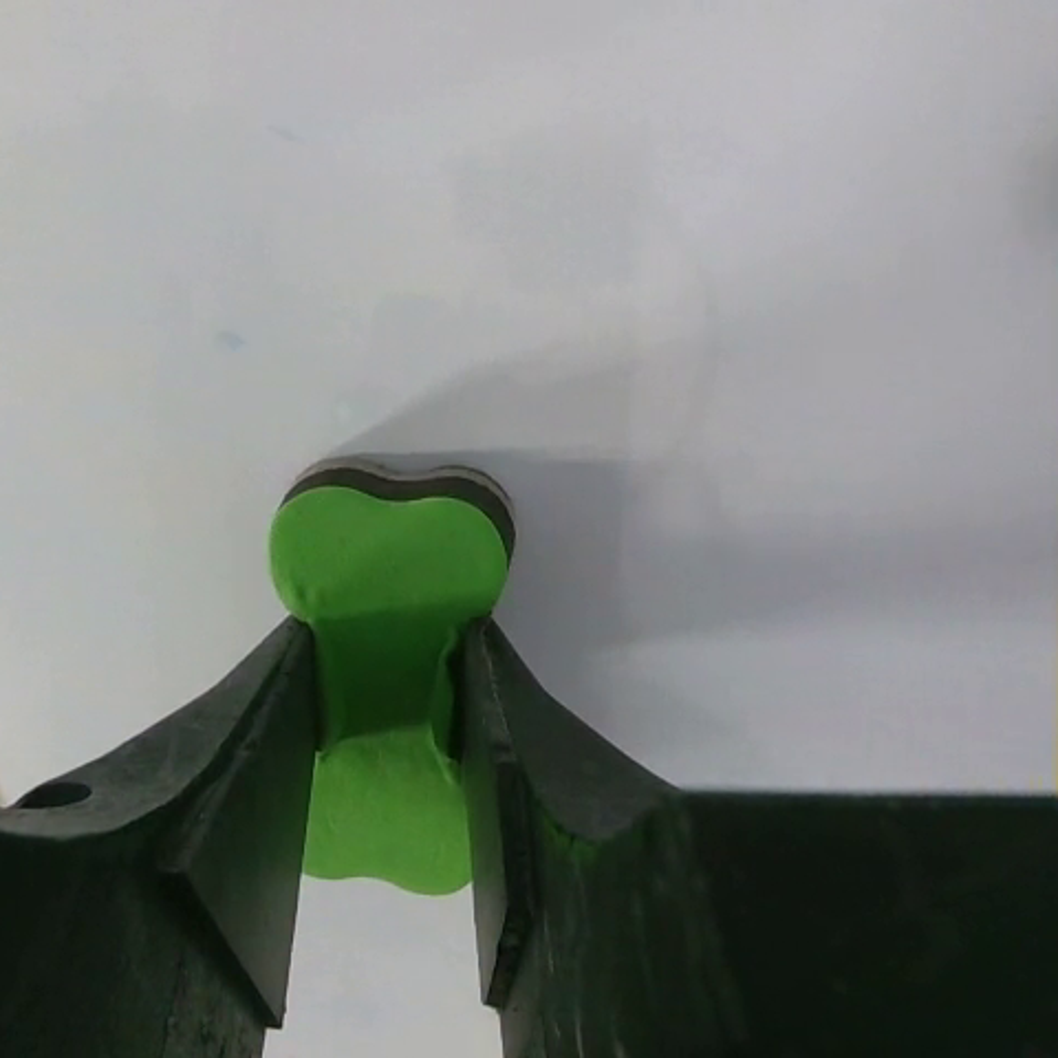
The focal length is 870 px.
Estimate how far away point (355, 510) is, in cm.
12.9
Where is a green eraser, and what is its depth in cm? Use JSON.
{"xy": [391, 560], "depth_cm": 13.1}
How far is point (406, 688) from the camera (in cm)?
13.8
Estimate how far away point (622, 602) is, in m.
0.159
